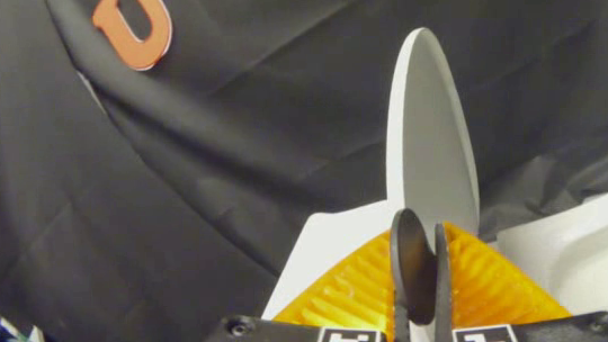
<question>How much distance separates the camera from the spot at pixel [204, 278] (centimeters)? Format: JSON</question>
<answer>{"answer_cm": 139.3}</answer>
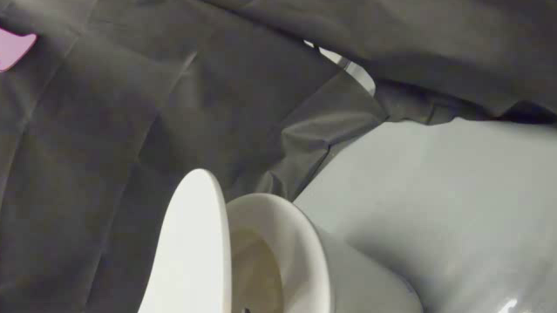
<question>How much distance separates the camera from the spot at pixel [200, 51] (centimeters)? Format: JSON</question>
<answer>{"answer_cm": 79.8}</answer>
